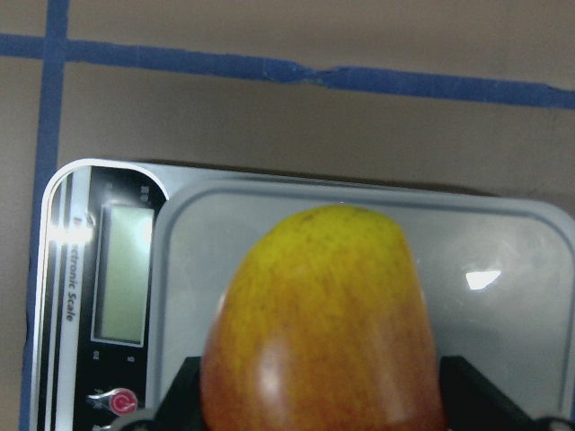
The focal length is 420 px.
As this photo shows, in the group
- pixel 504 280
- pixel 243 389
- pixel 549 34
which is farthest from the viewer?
pixel 549 34

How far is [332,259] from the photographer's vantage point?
0.387 feet

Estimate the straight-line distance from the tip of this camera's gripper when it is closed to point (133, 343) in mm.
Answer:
74

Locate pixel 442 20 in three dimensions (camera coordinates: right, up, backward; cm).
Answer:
(6.3, 8.1, -17.1)

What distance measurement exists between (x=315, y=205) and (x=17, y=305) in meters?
0.147

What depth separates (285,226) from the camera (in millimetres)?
134

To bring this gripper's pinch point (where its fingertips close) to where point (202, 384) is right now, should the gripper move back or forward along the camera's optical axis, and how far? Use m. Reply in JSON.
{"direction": "back", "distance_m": 0.032}

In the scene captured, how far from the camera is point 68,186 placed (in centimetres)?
16.1

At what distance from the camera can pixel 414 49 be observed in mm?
172

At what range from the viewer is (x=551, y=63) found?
16.9 centimetres

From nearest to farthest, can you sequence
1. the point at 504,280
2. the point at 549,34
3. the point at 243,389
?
1. the point at 243,389
2. the point at 504,280
3. the point at 549,34

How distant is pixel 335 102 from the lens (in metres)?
0.175

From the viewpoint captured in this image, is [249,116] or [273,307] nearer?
[273,307]

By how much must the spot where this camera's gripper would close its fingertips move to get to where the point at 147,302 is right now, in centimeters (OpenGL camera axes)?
(-6.8, 2.4, -0.2)

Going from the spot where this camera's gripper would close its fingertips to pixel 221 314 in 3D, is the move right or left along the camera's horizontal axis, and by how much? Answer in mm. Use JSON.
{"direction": "left", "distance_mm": 33}

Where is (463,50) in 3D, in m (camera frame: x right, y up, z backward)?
(0.071, 0.069, -0.171)

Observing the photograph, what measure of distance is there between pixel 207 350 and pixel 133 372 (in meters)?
0.053

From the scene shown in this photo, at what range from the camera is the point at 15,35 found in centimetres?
18.2

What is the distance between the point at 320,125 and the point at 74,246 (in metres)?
0.110

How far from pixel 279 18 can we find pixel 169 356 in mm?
141

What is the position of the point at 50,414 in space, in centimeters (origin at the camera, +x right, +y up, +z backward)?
(-9.7, -8.0, -16.7)

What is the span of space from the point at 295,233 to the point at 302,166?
57mm

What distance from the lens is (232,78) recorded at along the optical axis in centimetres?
17.7

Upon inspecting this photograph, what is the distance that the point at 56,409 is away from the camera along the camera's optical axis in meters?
0.167

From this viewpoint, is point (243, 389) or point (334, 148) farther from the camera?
point (334, 148)

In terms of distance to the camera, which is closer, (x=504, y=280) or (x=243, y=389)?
(x=243, y=389)
